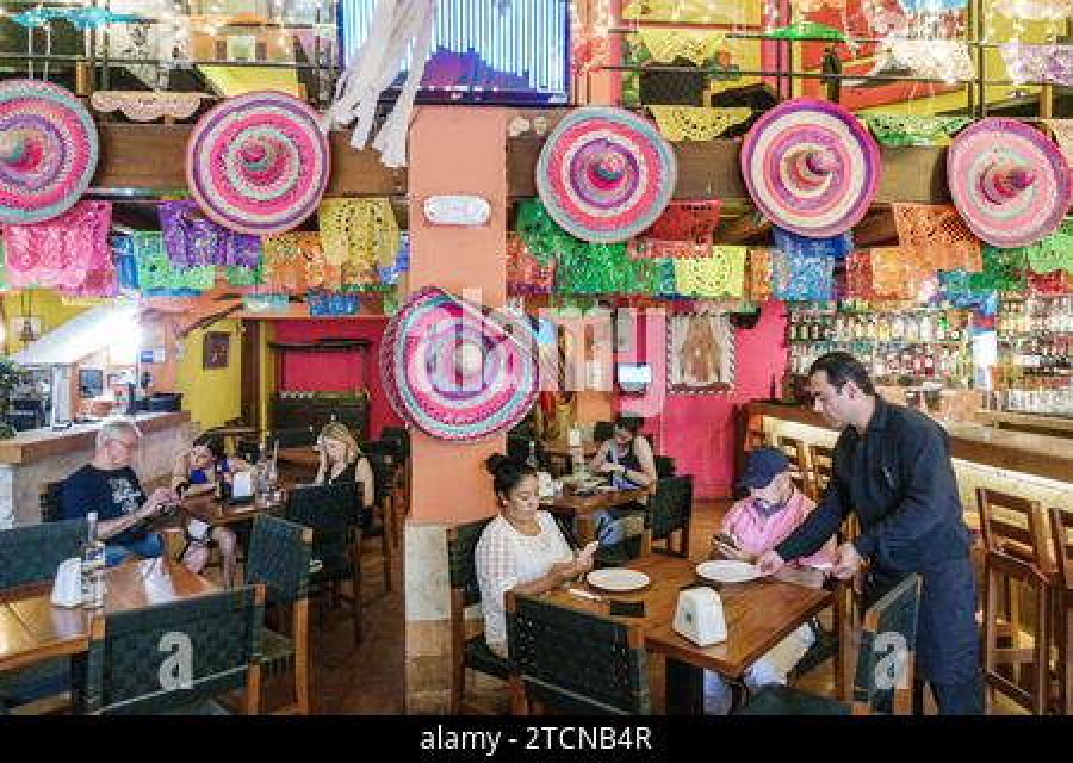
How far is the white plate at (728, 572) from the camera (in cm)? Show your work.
Endpoints: (695, 572), (761, 572)
Real size ≈ 26.3 cm
Size in pixels = 761 − 695 = 66 px
Focal length ≈ 720 px
Depth = focal length × real size ÷ size in pixels = 720 × 26.3 ÷ 66 = 286.9 cm
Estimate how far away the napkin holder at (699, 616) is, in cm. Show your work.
Endpoints: (701, 586), (701, 647)
Real size ≈ 19.4 cm
Size in pixels = 647 − 586 = 61 px
Depth = focal length × real size ÷ size in pixels = 720 × 19.4 ÷ 61 = 229.0 cm
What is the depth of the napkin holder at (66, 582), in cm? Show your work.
Endpoints: (67, 558), (67, 608)
Real size ≈ 18.0 cm
Size in pixels = 608 − 558 = 50 px
Depth = focal length × real size ÷ size in pixels = 720 × 18.0 ÷ 50 = 259.2 cm
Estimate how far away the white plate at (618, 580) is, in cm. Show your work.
Endpoints: (586, 580), (650, 580)
Real size ≈ 25.4 cm
Size in pixels = 650 − 586 = 64 px
Depth = focal length × real size ÷ size in pixels = 720 × 25.4 ÷ 64 = 285.8 cm
